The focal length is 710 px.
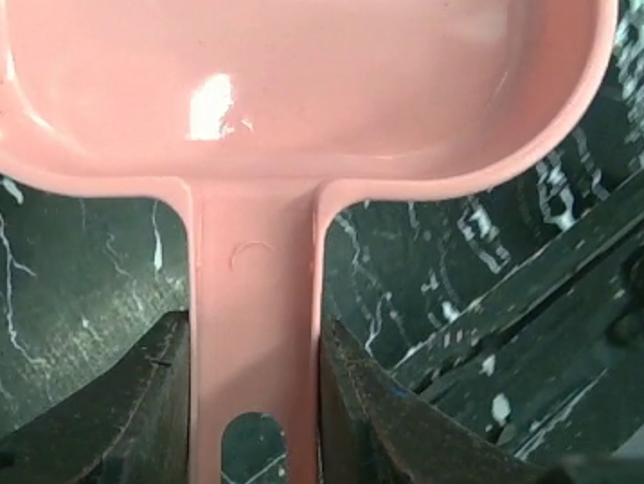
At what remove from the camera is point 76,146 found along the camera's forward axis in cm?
15.2

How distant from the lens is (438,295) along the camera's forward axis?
1.331 ft

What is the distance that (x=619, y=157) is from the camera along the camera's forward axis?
1.570ft

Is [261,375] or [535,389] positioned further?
[535,389]

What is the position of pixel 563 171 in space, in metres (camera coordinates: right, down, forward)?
(0.150, -0.044, 0.453)

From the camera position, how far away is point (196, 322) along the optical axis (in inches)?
5.47

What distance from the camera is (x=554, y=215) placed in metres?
0.450

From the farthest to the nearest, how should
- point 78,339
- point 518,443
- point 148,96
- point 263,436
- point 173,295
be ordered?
point 518,443 > point 263,436 > point 173,295 > point 78,339 > point 148,96

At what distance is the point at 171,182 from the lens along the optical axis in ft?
0.442

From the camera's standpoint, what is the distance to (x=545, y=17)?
5.98 inches

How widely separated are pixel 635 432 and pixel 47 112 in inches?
18.42

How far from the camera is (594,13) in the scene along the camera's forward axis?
5.49 inches

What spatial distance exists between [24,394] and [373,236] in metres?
0.192

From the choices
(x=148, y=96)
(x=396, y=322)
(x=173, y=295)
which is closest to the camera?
(x=148, y=96)

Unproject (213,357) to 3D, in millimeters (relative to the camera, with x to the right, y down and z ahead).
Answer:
(-22, 23, 140)

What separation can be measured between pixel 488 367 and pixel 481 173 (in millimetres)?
314

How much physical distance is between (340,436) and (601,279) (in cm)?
41.8

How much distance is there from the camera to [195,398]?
140mm

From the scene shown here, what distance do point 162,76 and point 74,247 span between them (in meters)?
0.166

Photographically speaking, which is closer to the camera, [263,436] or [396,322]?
[263,436]

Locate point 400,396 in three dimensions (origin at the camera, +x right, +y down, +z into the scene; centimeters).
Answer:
(1.1, 2.2, 10.0)

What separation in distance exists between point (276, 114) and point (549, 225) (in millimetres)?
326

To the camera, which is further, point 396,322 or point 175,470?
point 396,322
